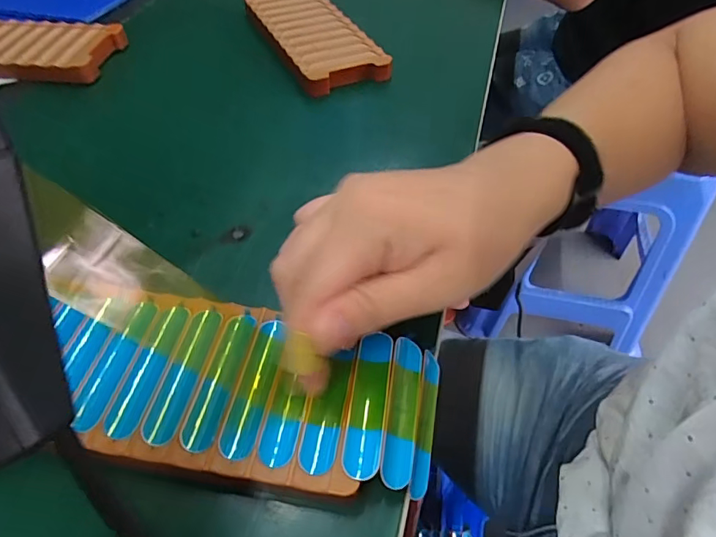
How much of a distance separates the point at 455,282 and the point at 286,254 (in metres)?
0.068

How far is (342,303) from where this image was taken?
17.4 centimetres

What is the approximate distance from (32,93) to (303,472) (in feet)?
1.320

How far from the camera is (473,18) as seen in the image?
62.4cm

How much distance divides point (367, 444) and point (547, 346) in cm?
35.2

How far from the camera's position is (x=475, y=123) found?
0.758 metres

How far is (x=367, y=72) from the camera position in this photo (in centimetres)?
37.7

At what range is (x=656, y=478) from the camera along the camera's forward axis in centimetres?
20.2

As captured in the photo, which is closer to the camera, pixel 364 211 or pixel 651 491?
pixel 364 211

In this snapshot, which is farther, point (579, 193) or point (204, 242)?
point (204, 242)

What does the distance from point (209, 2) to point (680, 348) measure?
522 mm

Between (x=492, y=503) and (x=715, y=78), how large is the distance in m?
0.372

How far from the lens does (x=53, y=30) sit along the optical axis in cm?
41.0

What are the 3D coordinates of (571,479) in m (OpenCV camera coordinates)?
(0.136, 0.134, 0.302)

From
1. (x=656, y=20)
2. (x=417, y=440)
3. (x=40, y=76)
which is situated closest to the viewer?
(x=417, y=440)

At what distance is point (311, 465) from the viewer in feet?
0.585

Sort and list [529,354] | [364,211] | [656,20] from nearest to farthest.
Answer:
[364,211]
[529,354]
[656,20]

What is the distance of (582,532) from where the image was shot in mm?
279

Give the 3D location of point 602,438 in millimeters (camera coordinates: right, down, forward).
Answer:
(164, 114, 319)

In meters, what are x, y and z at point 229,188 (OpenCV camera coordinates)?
(-0.202, -0.127, 0.743)

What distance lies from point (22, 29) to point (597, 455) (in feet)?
1.868

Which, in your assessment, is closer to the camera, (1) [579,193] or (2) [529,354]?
(1) [579,193]

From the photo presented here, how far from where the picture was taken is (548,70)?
2.405 feet
